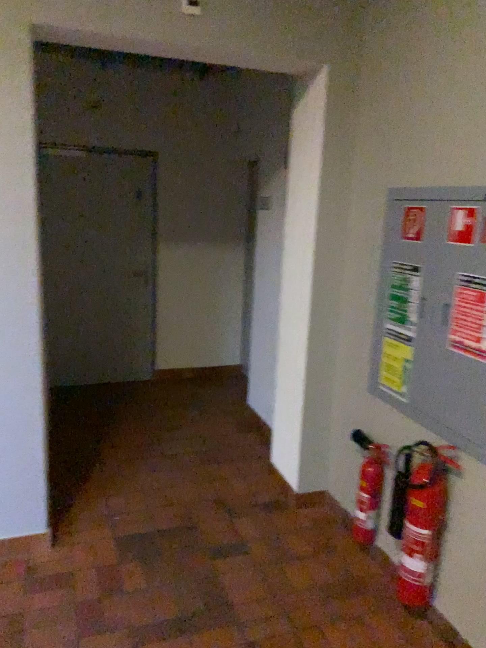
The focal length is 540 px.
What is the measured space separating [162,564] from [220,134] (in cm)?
357

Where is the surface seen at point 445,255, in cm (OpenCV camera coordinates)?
(78, -23, 206)

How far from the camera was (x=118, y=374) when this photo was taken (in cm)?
494

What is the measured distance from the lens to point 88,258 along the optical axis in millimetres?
4645

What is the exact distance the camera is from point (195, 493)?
3.08 m

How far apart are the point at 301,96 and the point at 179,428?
2400 millimetres

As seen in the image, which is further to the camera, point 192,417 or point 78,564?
point 192,417

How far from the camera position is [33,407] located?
2408 mm

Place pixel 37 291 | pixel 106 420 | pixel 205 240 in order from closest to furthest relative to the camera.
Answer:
pixel 37 291 → pixel 106 420 → pixel 205 240

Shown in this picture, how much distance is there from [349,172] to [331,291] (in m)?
0.60

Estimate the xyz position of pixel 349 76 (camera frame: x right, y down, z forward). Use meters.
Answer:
(0.52, -1.16, 2.59)

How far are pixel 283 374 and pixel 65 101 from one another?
2.90 metres

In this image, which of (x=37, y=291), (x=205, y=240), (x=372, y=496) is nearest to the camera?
(x=37, y=291)

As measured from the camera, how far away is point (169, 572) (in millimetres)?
2432

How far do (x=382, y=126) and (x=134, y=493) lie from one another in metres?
2.32

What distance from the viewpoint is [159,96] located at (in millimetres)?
4543

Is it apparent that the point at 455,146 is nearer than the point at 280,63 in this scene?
Yes

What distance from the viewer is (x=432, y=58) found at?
6.93 feet

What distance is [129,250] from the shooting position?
15.6 feet

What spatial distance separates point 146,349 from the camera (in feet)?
16.3

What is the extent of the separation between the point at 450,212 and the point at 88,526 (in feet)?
7.36

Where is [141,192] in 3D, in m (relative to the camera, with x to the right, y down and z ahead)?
(-0.87, -1.08, 4.67)

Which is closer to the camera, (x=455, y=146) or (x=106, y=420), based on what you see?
(x=455, y=146)
